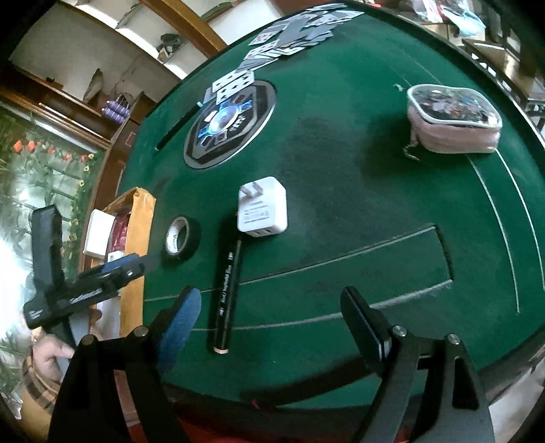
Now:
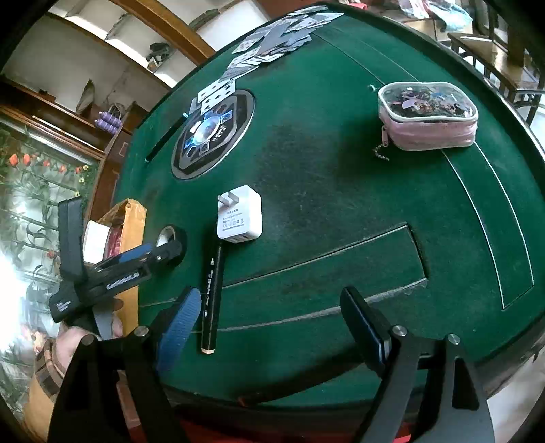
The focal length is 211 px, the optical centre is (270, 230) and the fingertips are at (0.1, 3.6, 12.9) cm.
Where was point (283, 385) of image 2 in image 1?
[301, 387]
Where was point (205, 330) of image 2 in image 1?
[219, 329]
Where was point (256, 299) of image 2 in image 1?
[276, 297]
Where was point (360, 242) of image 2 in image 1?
[388, 242]
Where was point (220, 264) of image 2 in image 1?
[239, 259]
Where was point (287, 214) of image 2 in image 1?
[315, 209]
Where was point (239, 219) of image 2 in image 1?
[263, 212]
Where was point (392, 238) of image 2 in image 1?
[420, 239]
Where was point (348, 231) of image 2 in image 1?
[377, 230]
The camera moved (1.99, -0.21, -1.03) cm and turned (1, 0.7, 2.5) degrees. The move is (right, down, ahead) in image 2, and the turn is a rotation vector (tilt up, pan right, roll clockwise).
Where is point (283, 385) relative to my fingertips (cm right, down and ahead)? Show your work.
Match in image 1: (301, 387)
Lens distortion: too large to triangulate
Estimated depth: about 15.4 cm
Right of the camera: about 1.2 cm
Down from the camera: about 14.1 cm
Offset = (right, down, depth) - fingertips = (1.2, 14.1, 15.4) - (0.1, 3.6, 12.9) = (1.1, 10.5, 2.5) cm
Between the fingers? no
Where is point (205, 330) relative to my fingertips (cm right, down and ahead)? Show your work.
Match in image 1: (219, 329)
Lens distortion: too large to triangulate
Estimated depth: about 19.7 cm
Right of the camera: about -6.9 cm
Down from the camera: about 10.6 cm
Offset = (right, down, depth) - fingertips = (-6.9, 10.6, 19.7) - (0.1, 3.6, 12.9) = (-7.0, 7.0, 6.8) cm
Between the fingers? no
